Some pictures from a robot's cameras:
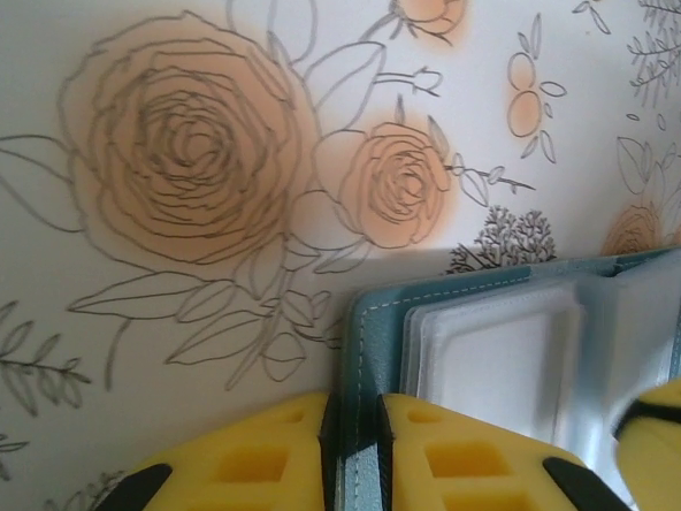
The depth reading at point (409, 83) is 91 mm.
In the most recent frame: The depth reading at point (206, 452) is 68 mm.
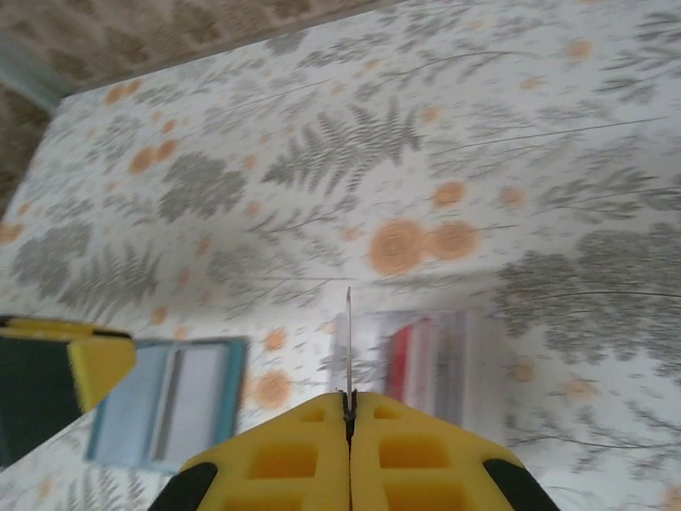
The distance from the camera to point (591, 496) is 212 mm.
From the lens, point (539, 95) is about 312 mm away.
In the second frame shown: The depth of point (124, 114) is 576 mm.
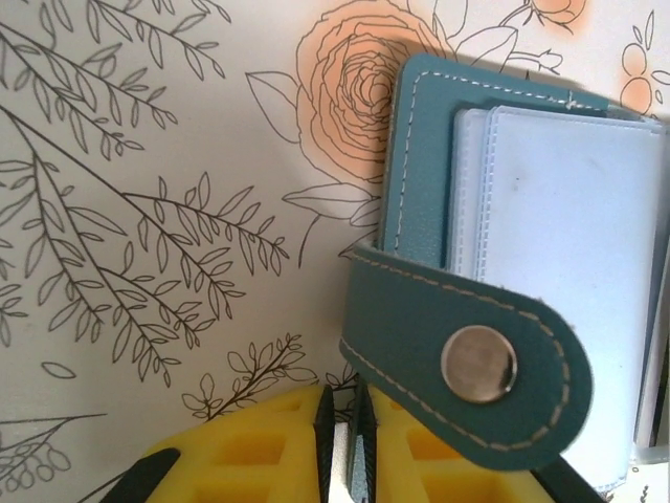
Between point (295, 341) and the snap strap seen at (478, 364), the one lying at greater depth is point (295, 341).
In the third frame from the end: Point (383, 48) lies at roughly 86 mm from the camera.
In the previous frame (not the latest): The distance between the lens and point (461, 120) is 332 mm.
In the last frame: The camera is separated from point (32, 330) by 72 mm.
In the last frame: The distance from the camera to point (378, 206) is 92 mm.
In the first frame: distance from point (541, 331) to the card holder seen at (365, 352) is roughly 54 mm
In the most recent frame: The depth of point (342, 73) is 86 mm.
